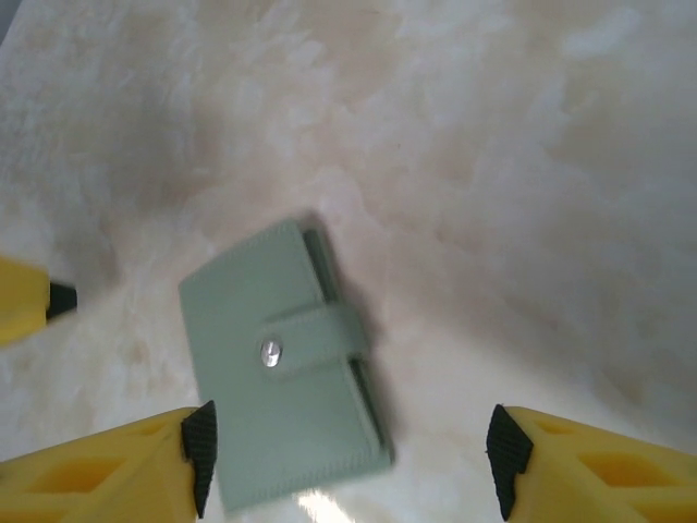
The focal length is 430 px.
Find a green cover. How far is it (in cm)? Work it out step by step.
Location: (301, 427)
Edges: (253, 236), (310, 487)
Span in pixels = sqrt((310 - 253)^2 + (487 - 236)^2) = 257 px
Actual span ≈ 10.7 cm
Depth = focal length * actual span / span in pixels = 430 * 10.7 / 257 = 17.9 cm
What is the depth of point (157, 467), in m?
0.070
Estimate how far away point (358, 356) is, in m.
0.167
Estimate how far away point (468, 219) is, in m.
0.163
